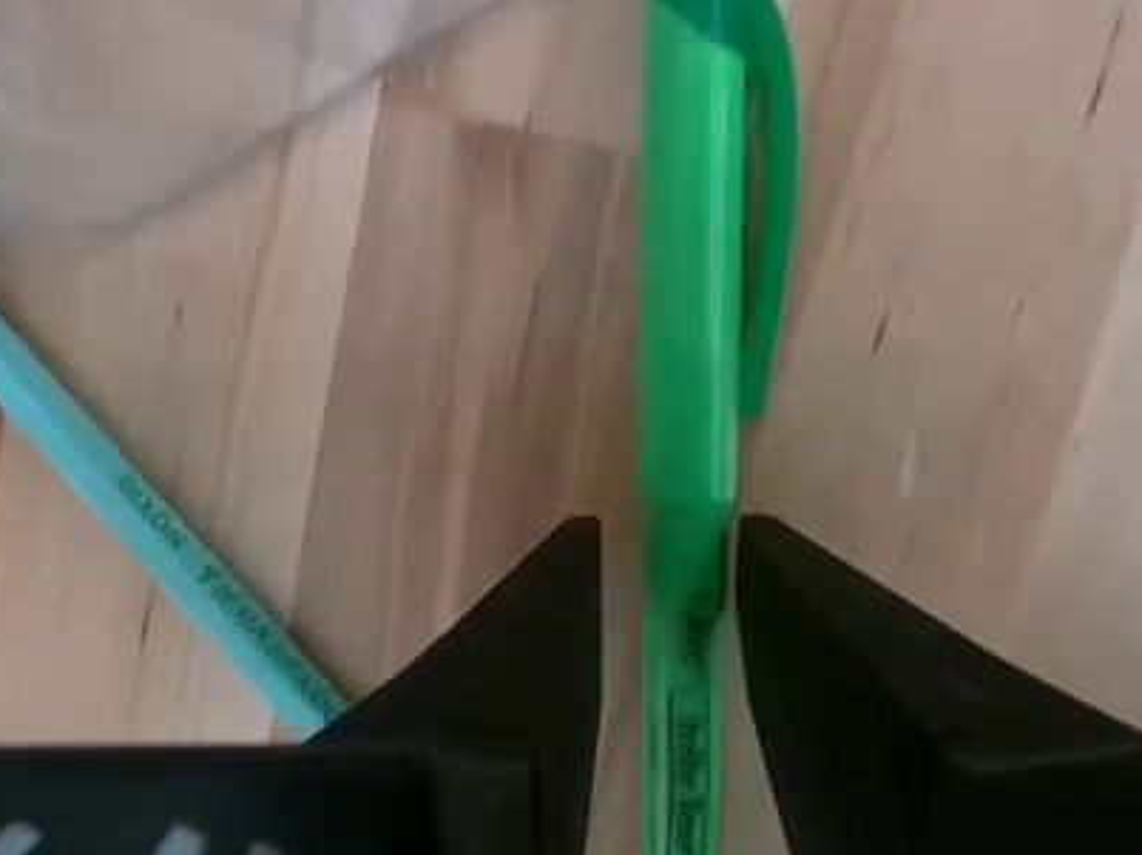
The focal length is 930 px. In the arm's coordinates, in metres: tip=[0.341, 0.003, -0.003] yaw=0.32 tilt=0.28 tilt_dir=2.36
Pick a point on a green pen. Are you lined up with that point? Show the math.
Green pen: pixel (717, 38)
Spot straight below the gripper: (680, 553)
Gap right in the picture ≈ 0.003 m
Gap up in the picture ≈ 0.058 m
Picture right, in the arm's axes = (cos(yaw), sin(yaw)) = (cos(0.32), sin(0.32)) = (0.949, 0.315)
Picture up, in the arm's axes = (-sin(yaw), cos(yaw)) = (-0.315, 0.949)
Move = gap right × picture right + gap up × picture up = 0.003 × (0.949, 0.315) + 0.058 × (-0.315, 0.949) = (-0.015, 0.056) m
Goal = tip + move = (0.341, 0.003) + (-0.015, 0.056) = (0.326, 0.059) m
Distance to move = √((-0.015)² + 0.056²) = 0.058 m
Lined up (within 0.02 m)? 0.058 ≥ 0.02, so no
